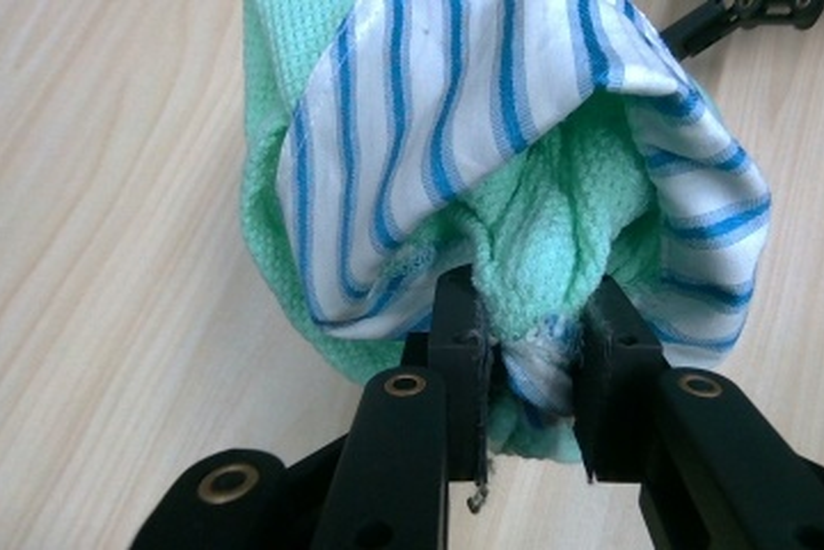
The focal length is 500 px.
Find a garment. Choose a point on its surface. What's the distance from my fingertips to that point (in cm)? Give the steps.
Where the fingertips would meet: pixel (520, 308), depth ~ 11.4 cm
Garment: pixel (490, 134), depth ~ 7.6 cm
Ahead = object depth - fingertip depth = 7.6 - 11.4 = -3.8 cm
Right of the fingertips ~ -0.8 cm
Down from the fingertips ~ -2.9 cm
Distance = sqrt(ahead**2 + right**2 + down**2) = sqrt((-3.8)**2 + (-0.8)**2 + (-2.9)**2) = 4.8 cm
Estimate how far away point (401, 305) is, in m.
0.108
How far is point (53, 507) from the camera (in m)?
0.189
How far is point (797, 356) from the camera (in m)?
0.229
